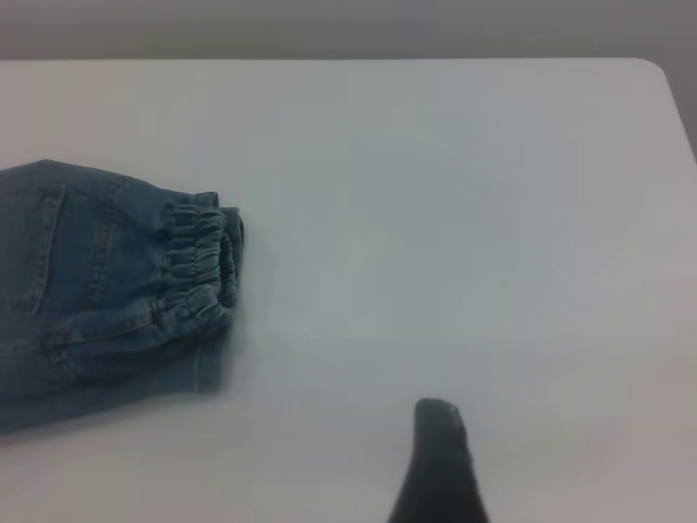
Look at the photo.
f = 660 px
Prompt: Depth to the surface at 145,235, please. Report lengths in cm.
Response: about 44.4 centimeters

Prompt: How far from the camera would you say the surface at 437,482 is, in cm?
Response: about 9.5 centimeters

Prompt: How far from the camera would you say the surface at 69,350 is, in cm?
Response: about 39.6 centimeters

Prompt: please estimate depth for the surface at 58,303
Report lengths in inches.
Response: about 16.3 inches

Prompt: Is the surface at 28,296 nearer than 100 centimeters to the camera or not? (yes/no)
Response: yes

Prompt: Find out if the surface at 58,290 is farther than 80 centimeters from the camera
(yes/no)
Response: no

